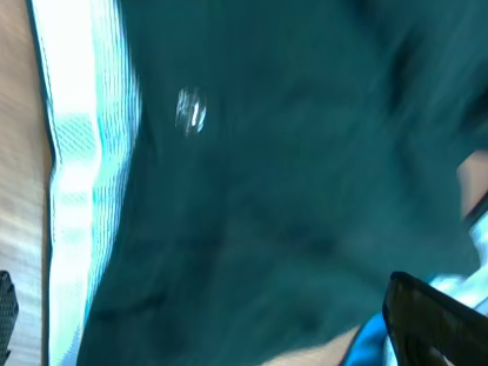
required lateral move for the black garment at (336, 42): Right
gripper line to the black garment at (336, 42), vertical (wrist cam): 3.2cm up
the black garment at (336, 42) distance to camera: 22.6cm
